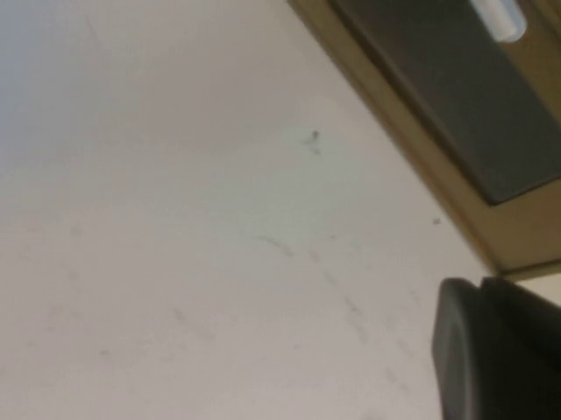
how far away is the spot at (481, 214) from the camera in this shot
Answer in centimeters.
34.5 centimeters

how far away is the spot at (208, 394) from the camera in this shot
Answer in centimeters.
28.8 centimeters

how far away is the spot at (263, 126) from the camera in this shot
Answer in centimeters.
35.0 centimeters

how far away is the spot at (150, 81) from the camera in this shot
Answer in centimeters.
33.8 centimeters

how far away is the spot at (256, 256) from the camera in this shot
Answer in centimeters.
32.0 centimeters

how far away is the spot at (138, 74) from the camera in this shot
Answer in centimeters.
33.7 centimeters

